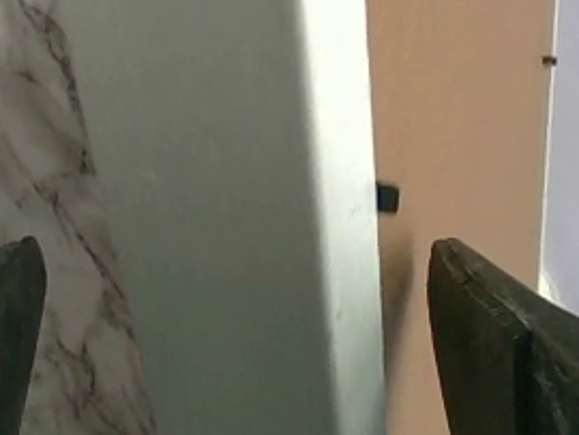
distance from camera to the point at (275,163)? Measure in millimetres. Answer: 82mm
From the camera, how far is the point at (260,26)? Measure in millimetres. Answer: 77mm
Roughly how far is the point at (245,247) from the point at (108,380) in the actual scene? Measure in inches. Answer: 7.6in
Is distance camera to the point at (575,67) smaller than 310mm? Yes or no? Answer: no
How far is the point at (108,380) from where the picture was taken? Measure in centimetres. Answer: 26.9cm
